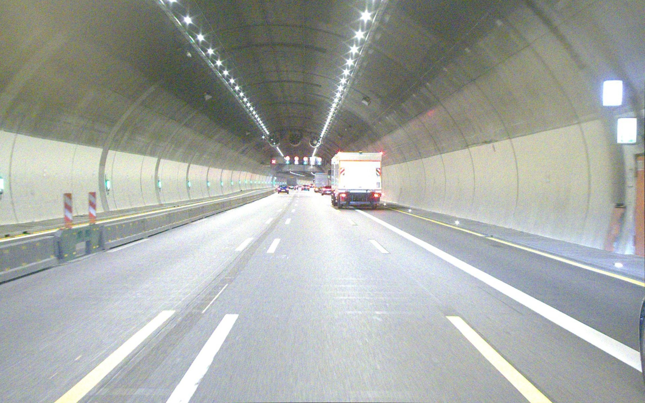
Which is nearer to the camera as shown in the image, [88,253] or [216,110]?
[88,253]

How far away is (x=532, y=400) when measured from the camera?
8.26 meters

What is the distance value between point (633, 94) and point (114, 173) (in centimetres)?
3647

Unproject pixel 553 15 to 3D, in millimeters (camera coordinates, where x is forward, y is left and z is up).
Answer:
(25330, -5125, 3987)

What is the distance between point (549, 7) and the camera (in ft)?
82.2

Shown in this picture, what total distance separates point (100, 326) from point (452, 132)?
4211cm

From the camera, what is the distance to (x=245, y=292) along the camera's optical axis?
16.2 m

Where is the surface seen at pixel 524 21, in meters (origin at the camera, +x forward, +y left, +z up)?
(27.56, -4.89, 4.19)

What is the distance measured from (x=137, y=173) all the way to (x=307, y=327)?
169 feet

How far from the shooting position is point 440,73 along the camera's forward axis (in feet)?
145

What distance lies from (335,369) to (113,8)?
2730cm

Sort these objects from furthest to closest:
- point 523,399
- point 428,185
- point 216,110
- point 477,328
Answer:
point 216,110
point 428,185
point 477,328
point 523,399

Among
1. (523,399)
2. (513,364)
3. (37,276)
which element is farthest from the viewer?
(37,276)

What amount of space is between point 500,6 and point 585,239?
20.2ft

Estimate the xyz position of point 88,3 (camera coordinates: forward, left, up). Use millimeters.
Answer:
(32932, 6646, 5510)

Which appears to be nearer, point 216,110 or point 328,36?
point 328,36

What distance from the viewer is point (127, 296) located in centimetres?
1538

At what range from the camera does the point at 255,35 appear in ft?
168

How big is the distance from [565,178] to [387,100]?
35.2 meters

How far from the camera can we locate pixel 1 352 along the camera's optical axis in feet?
33.8

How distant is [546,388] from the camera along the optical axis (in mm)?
8785

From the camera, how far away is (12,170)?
37.1 meters

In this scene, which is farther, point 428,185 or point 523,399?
point 428,185
